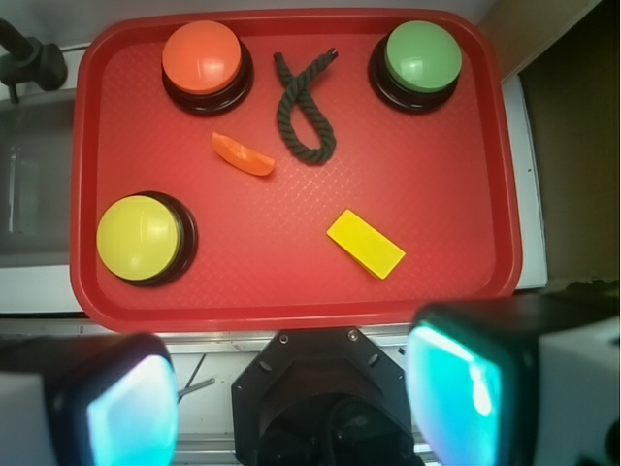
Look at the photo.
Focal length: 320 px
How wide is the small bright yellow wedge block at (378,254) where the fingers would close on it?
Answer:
It's about 3.2 cm across.
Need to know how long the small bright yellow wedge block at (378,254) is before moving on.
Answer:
I'd guess 6.4 cm.
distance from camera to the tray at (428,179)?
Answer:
The camera is 30.3 cm from the tray at (428,179).
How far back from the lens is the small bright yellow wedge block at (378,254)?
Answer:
Maybe 28.3 cm.
